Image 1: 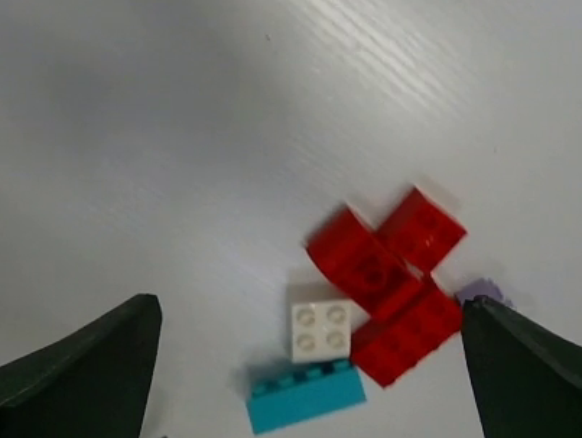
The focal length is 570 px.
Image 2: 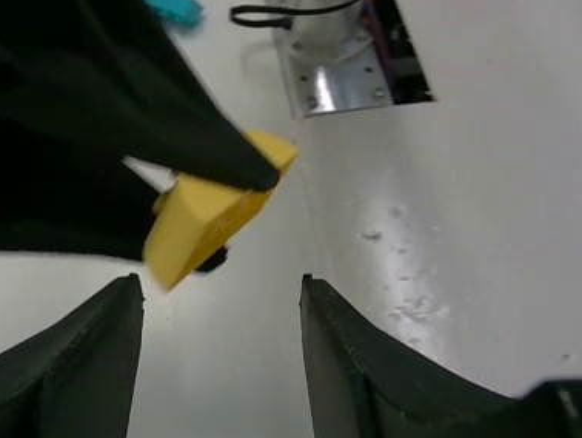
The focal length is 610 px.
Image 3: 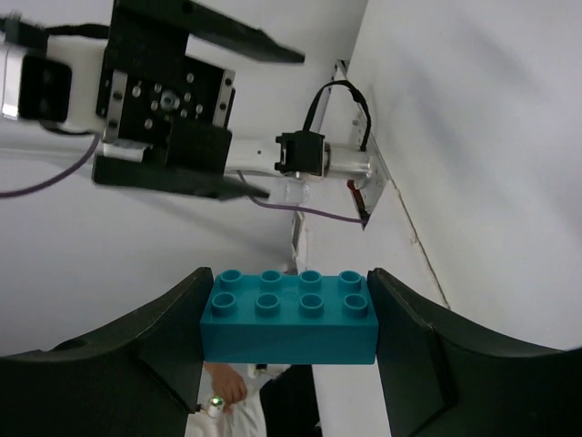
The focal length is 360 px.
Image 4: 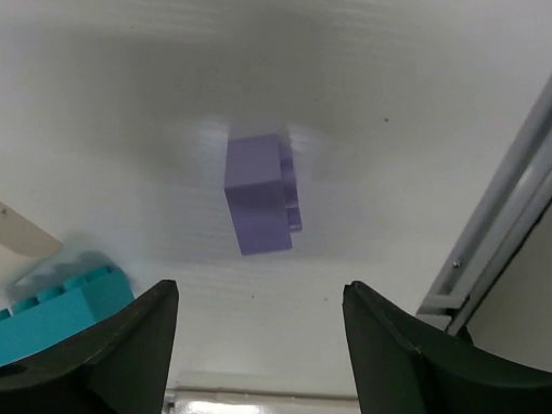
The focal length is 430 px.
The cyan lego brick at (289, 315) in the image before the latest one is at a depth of 13 cm.
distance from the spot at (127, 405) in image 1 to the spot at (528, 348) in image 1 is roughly 8 cm
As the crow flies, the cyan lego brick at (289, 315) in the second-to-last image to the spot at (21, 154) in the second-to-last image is 107 cm.
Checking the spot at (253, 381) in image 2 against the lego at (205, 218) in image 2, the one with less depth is the lego at (205, 218) in image 2.
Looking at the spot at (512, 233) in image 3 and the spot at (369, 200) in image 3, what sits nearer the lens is the spot at (512, 233) in image 3.
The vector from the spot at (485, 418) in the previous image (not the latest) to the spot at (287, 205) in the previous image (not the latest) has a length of 108 cm.
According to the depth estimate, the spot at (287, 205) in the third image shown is 113 cm from the camera.
